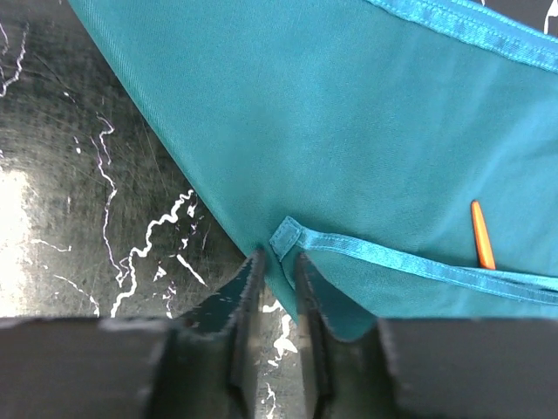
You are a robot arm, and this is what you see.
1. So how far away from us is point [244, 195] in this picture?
5.6 inches
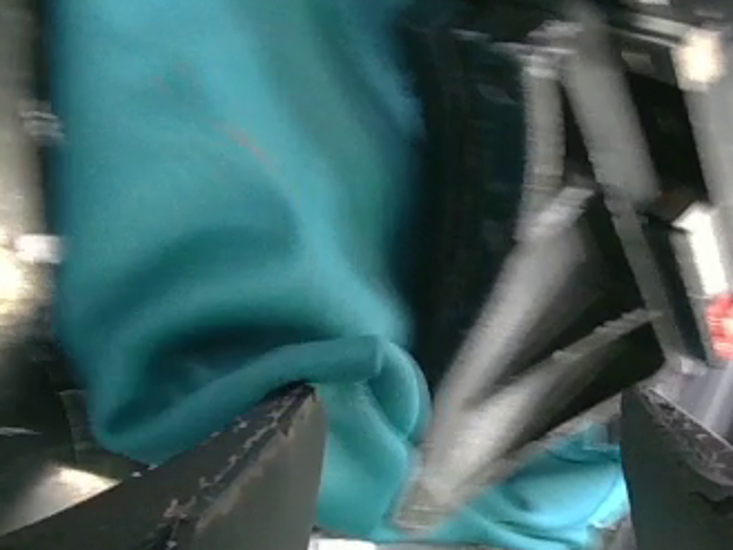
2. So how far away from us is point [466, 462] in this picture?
8.0 inches
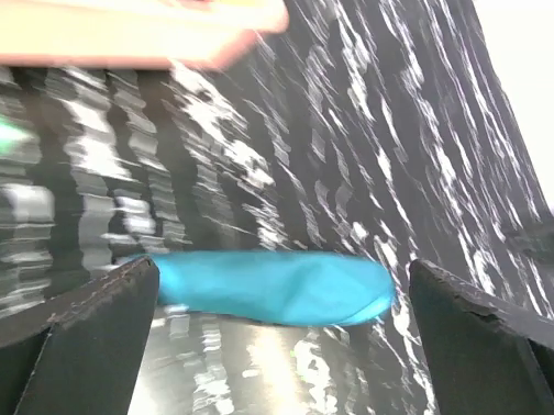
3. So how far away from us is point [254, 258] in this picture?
13.0 inches
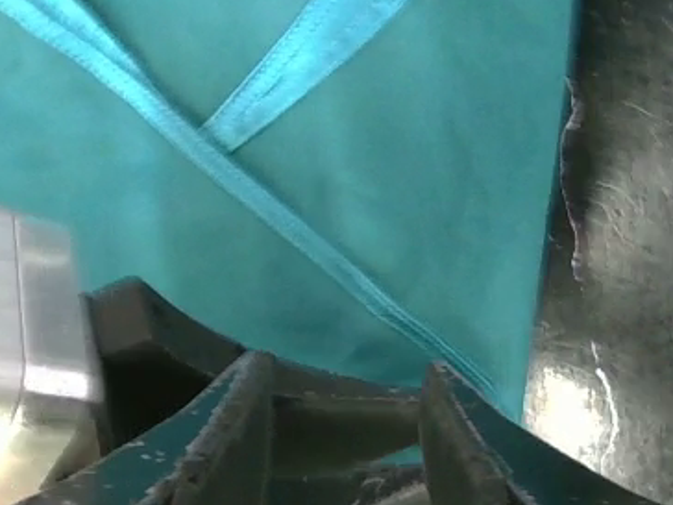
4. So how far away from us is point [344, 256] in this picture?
10.2 inches
